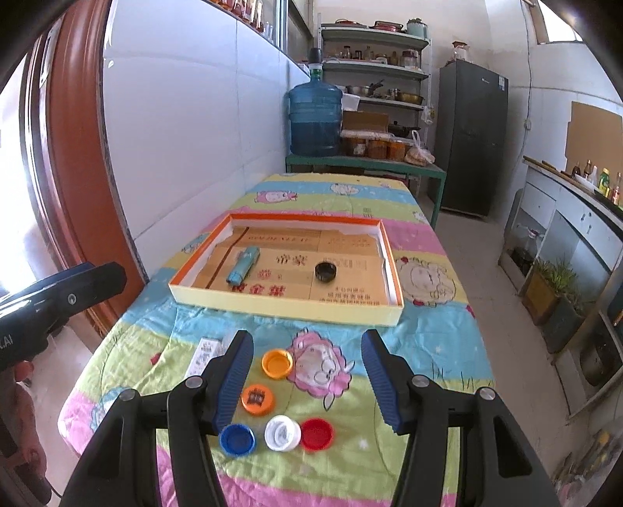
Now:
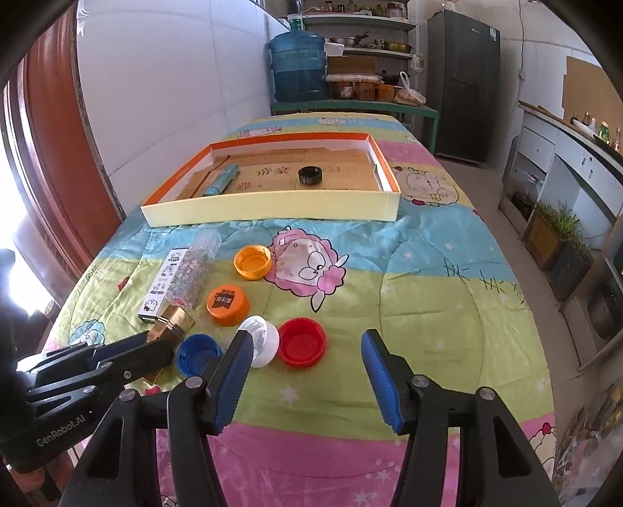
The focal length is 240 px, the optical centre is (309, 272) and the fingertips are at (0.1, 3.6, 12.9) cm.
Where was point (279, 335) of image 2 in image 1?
[300, 431]
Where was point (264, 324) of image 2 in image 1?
[289, 422]
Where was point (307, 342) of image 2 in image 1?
[320, 434]
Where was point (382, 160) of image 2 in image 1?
[390, 257]
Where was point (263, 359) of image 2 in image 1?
[288, 447]
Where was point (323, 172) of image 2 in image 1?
[337, 268]
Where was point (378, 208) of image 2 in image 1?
[383, 316]
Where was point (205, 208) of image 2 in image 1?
[232, 302]
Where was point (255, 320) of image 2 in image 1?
[282, 419]
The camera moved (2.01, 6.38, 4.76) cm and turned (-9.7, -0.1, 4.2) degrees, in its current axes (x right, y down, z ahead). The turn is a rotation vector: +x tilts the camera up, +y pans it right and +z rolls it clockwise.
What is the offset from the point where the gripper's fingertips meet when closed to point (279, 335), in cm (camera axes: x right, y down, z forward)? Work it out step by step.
Same point in image 1: (300, 431)
Lens distortion: too large to triangulate
Depth by eye ~ 13.9 cm
Right of the camera ~ -1.8 cm
Down from the camera ~ 3.8 cm
From the fingertips = (right, down, depth) - fingertips = (-1.8, 3.8, 13.9) - (0.1, 3.6, 12.9) = (-1.9, 0.2, 1.0) cm
Between the fingers? maybe
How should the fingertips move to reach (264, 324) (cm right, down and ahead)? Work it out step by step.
Same point in image 1: (289, 422)
Lens distortion: too large to triangulate
Depth by eye ~ 13.8 cm
Right of the camera ~ -2.7 cm
Down from the camera ~ 3.1 cm
From the fingertips = (right, down, depth) - fingertips = (-2.7, 3.1, 13.8) - (0.1, 3.6, 12.9) = (-2.8, -0.5, 0.9) cm
Between the fingers? maybe
